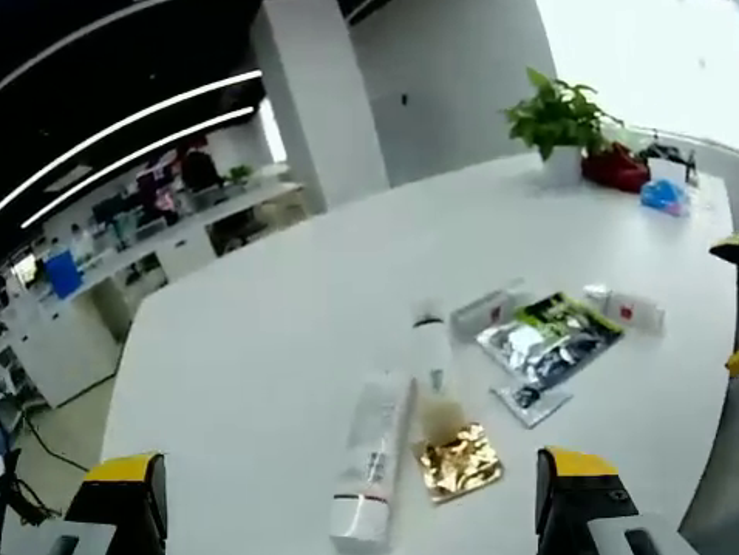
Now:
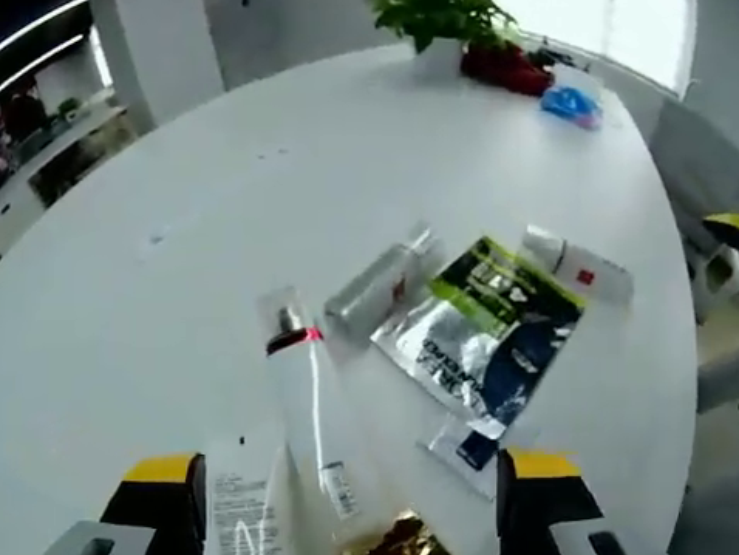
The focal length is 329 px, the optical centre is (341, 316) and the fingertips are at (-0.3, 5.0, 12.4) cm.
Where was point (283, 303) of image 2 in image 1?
[427, 305]
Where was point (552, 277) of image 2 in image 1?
[602, 315]
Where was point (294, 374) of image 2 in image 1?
[428, 340]
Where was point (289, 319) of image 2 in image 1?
[430, 313]
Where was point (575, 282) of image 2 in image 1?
[619, 317]
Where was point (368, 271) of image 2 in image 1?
[479, 300]
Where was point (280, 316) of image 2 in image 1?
[425, 310]
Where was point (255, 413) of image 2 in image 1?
[398, 364]
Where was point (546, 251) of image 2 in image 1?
[598, 298]
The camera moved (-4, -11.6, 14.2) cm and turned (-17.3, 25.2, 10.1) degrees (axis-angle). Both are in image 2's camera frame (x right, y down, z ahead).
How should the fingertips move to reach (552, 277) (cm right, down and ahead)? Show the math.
In image 1: (602, 315)
Lens distortion: too large to triangulate
Estimated depth: about 25.0 cm
Right of the camera: about 18.9 cm
Down from the camera: about -3.5 cm
From the fingertips = (right, down, depth) - fingertips = (18.9, -3.5, 25.0) - (-0.3, 5.0, 12.4) = (19.2, -8.5, 12.6) cm
Between the fingers? no
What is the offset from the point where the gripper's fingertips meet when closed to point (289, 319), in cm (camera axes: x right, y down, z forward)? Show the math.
In image 1: (430, 313)
Lens distortion: small
With the camera's turn undone = (430, 313) rotated by (17.3, -25.2, -10.1) degrees = (272, 207)
Disparity in y = 207 - 319 = -112 px
Pixels from centre = 207 - 316 = -109 px
Depth = (focal length * move down - pixels from centre * move ahead) / disparity = (329 * (-11.6) - (-109) * 14.2) / (-112) = (-3816.4 - (-1547.8)) / (-112) = -2268.6 / (-112) = 20.3 cm
Right of the camera = (x - centre x) * depth / focal length = (289 - 341) * 20.3 / 329 = -3.2 cm
Down from the camera = (y - centre y) * depth / focal length = (319 - 316) * 20.3 / 329 = 0.2 cm
From the fingertips = (right, down, depth) - fingertips = (-3.2, 0.2, 20.3) - (-0.3, 5.0, 12.4) = (-2.9, -4.8, 7.9) cm
Between the fingers? no
